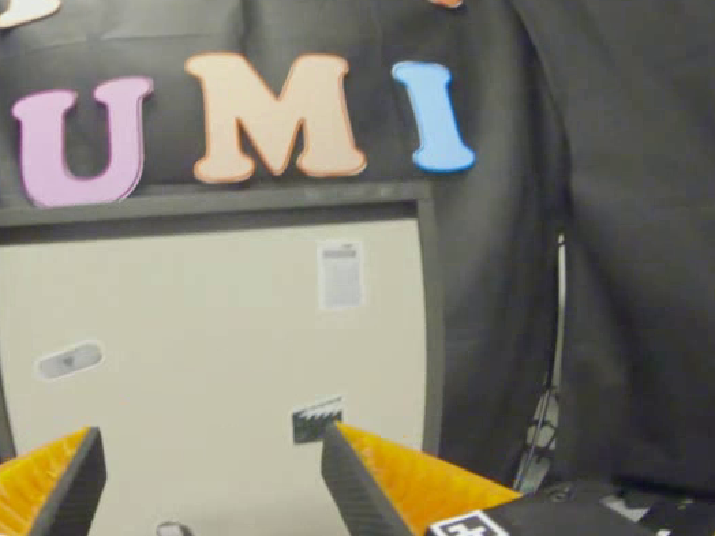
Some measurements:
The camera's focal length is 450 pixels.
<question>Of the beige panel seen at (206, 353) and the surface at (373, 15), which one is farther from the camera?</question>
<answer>The surface at (373, 15)</answer>
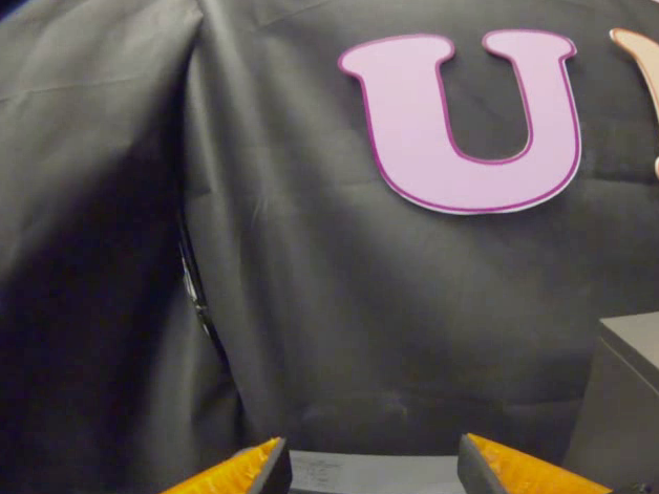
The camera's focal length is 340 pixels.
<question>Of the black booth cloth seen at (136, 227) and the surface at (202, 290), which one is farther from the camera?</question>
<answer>The surface at (202, 290)</answer>
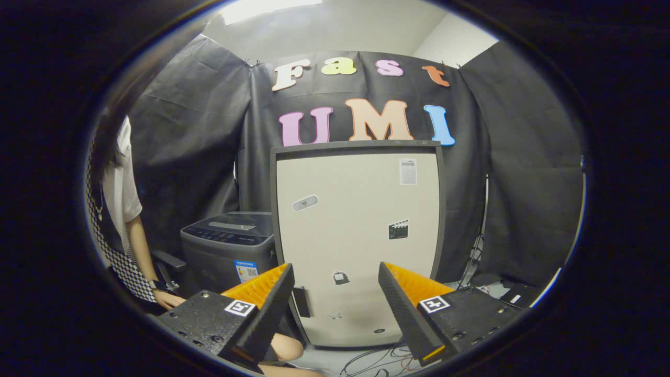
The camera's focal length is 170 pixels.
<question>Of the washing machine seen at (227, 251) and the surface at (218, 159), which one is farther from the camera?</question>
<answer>The surface at (218, 159)</answer>
